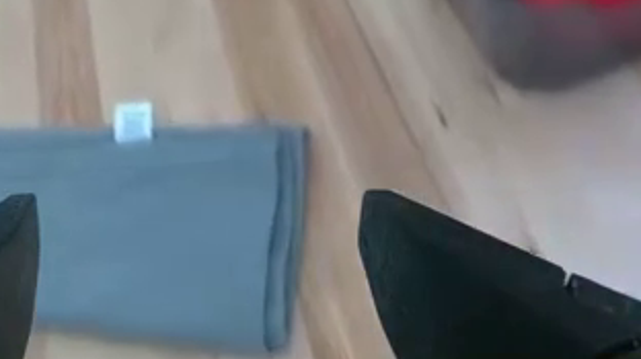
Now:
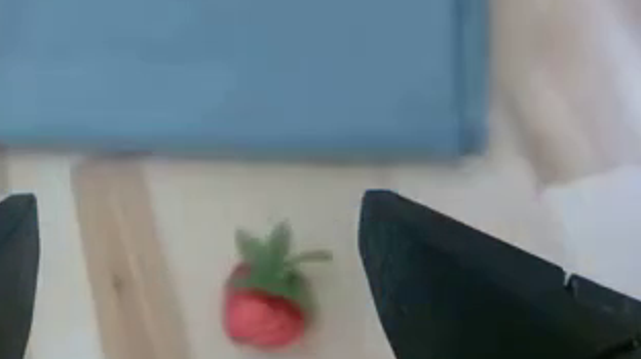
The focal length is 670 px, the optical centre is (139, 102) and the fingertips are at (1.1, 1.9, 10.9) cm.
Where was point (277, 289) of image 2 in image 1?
out of view
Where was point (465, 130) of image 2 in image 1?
[268, 332]
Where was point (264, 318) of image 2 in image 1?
out of view
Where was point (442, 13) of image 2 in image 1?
[262, 242]
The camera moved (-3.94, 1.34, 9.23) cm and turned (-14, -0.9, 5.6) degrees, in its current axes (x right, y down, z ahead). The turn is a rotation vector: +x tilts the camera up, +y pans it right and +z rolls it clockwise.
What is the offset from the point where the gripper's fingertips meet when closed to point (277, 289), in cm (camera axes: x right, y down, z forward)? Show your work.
Match in image 1: out of view, so can't triangulate
Depth ≈ 22.3 cm
Right of the camera = (x - centre x) × depth / focal length = (277 - 139) × 22.3 / 670 = 4.6 cm
Down from the camera = (y - centre y) × depth / focal length = (289 - 102) × 22.3 / 670 = 6.2 cm
Offset = (right, down, depth) - fingertips = (4.6, 6.2, 22.3) - (1.1, 1.9, 10.9) = (3.5, 4.3, 11.4) cm
Would closing now pinch that exact spot? no
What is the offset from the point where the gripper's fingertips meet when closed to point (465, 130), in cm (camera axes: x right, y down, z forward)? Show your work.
Match in image 1: (268, 332)
Lens distortion: small
Corrected for the turn = (268, 332) rotated by (14, 0.9, -5.6) degrees = (286, 147)
Disparity in x = 286 - 465 = -179 px
Pixels from centre = 286 - 139 = 147 px
Depth = (focal length × move right - pixels from centre × move ahead) / disparity = (670 × (-3.94) - 147 × 9.23) / (-179) = (-2639.8 - 1356.81) / (-179) = -3996.61 / (-179) = 22.3 cm
Right of the camera = (x - centre x) × depth / focal length = (465 - 139) × 22.3 / 670 = 10.9 cm
Down from the camera = (y - centre y) × depth / focal length = (130 - 102) × 22.3 / 670 = 0.9 cm
Offset = (right, down, depth) - fingertips = (10.9, 0.9, 22.3) - (1.1, 1.9, 10.9) = (9.8, -1.0, 11.4) cm
Would closing now pinch that exact spot? no
